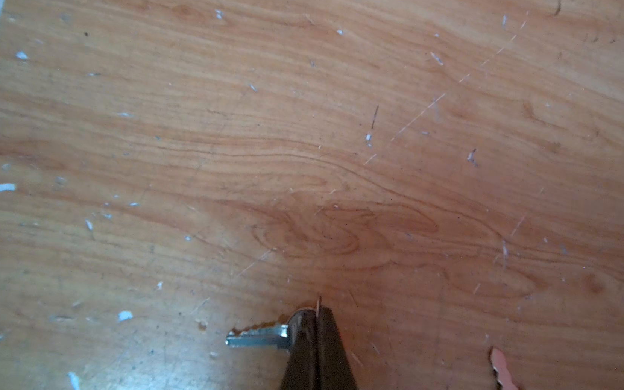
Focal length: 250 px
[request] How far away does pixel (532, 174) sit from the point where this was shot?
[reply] 123 millimetres
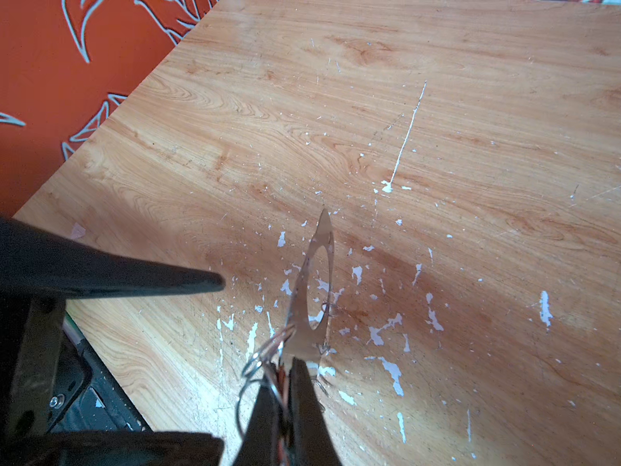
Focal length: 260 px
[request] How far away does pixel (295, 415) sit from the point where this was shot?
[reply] 72 millimetres
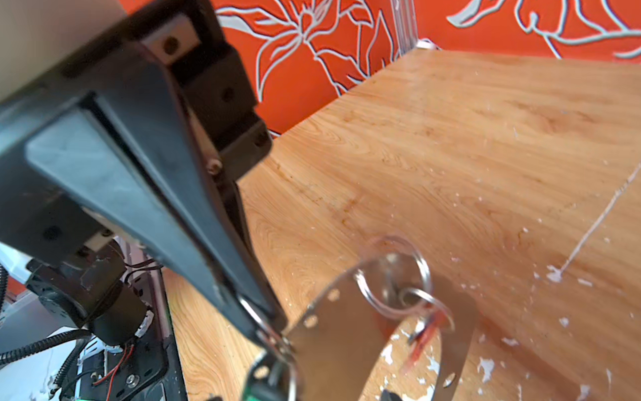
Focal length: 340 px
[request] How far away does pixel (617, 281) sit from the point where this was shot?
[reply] 288 millimetres
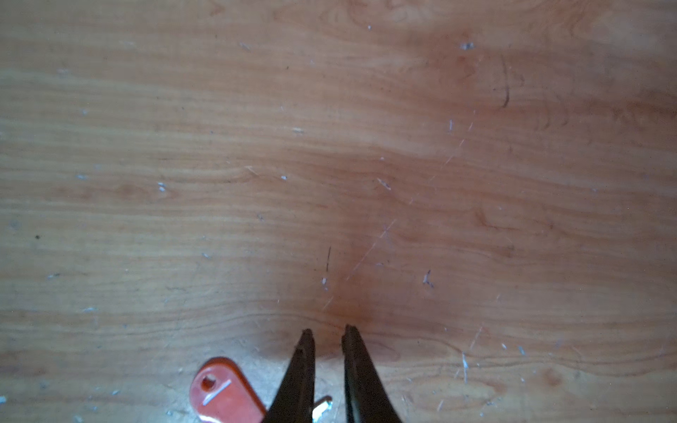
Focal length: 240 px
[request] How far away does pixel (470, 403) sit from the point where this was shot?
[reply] 118 millimetres
